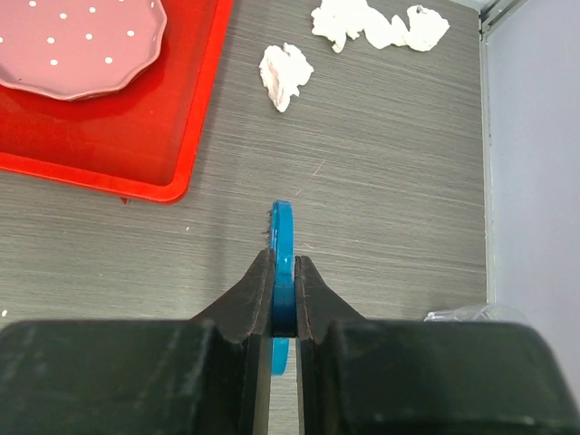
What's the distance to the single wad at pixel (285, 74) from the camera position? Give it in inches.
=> Close to 16 inches.
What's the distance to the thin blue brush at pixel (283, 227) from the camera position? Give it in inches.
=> Close to 5 inches.
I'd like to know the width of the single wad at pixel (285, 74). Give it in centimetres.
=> About 6 centimetres.
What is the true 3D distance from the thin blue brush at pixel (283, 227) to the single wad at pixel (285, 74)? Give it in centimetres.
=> I'd say 33 centimetres.
